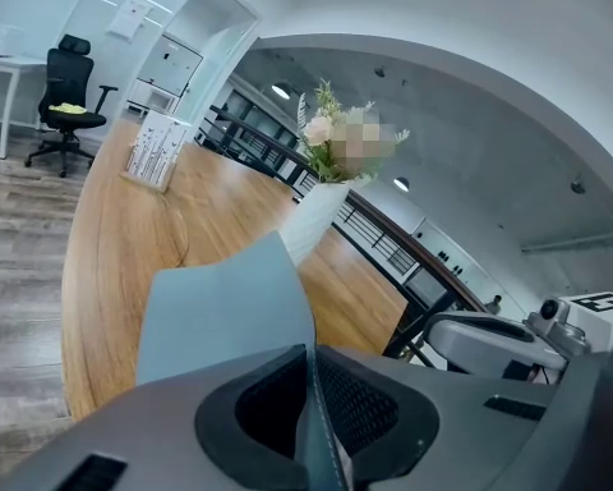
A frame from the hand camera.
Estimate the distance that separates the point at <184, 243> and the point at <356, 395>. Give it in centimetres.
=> roughly 29.6 cm
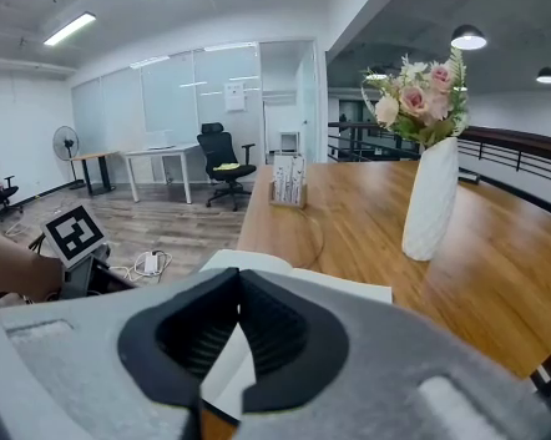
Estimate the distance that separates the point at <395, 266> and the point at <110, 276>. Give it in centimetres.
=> roughly 41.6 cm
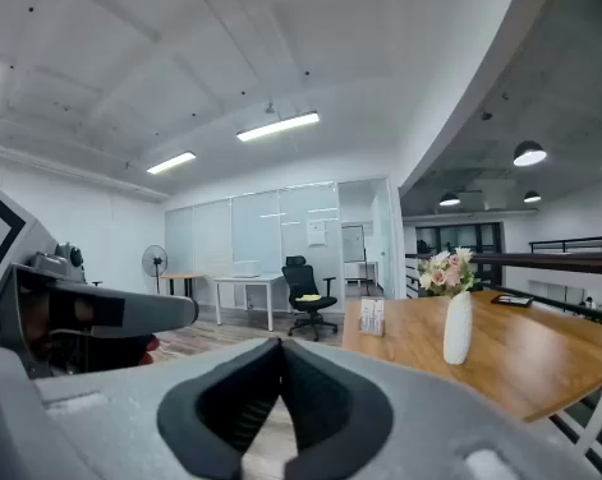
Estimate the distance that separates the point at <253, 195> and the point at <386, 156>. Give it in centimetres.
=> roughly 270.0 cm
